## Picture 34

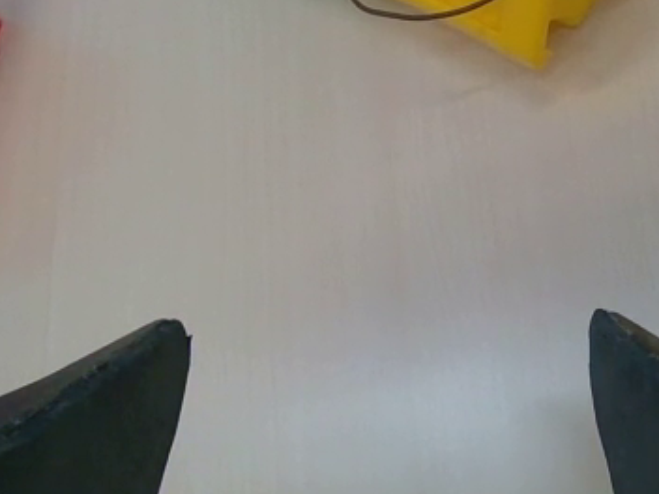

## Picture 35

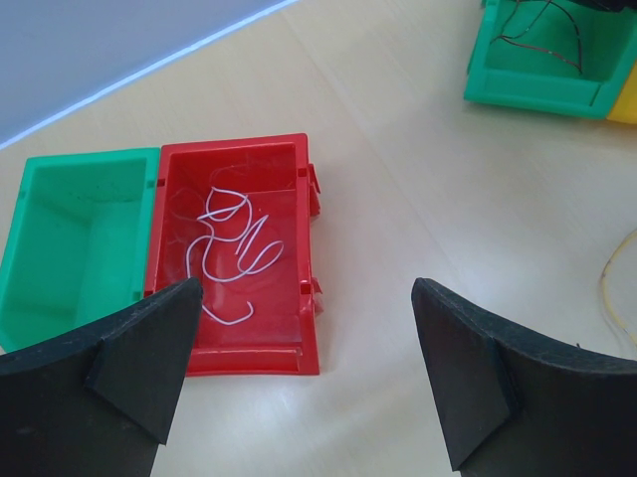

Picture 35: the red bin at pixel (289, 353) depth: 28.3 cm
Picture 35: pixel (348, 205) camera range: 36.3 cm
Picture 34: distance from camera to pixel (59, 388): 10.9 cm
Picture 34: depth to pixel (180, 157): 35.8 cm
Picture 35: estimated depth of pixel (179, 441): 31.4 cm
